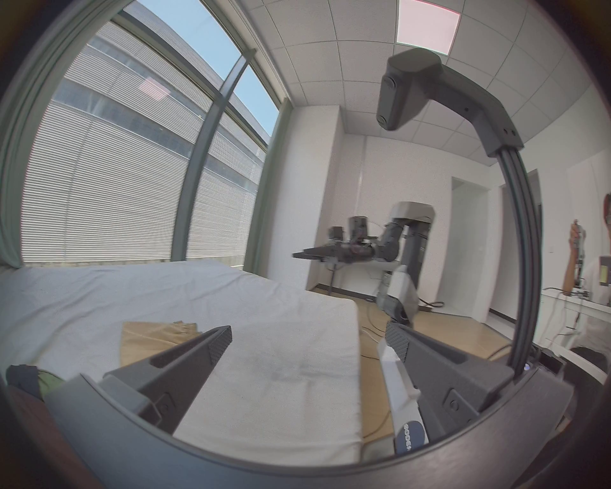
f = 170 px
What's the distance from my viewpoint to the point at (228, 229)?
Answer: I'd say 187.5 cm.
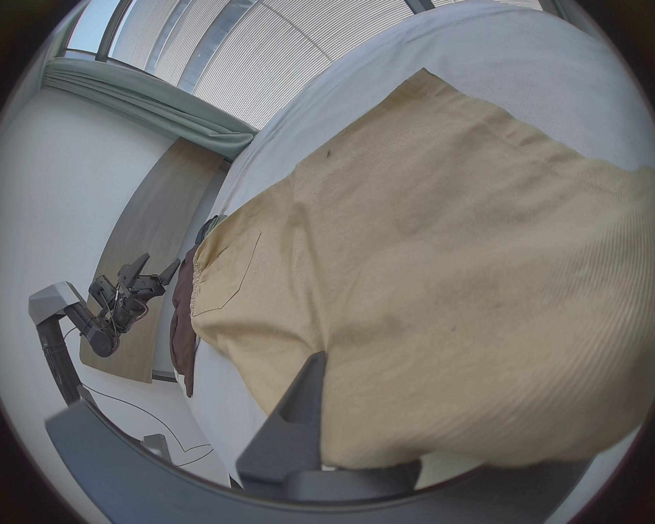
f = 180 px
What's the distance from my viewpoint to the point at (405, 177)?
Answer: I'd say 9.8 cm.
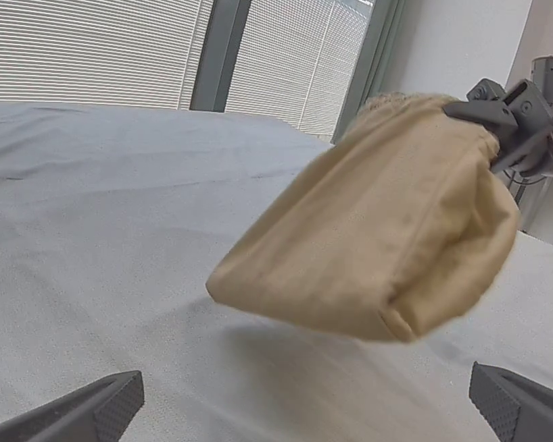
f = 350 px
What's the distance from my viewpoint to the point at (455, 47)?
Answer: I'd say 173.2 cm.
